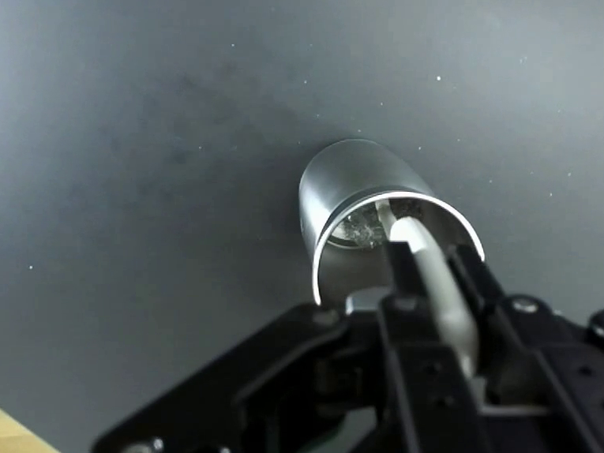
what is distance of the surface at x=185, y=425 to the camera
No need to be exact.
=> About 9 cm.
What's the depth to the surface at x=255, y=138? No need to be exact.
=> About 49 cm.
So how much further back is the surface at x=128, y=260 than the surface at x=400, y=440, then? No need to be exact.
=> About 43 cm.
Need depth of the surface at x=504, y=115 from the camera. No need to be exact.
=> About 49 cm.
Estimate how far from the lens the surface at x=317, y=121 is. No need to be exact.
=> About 49 cm.
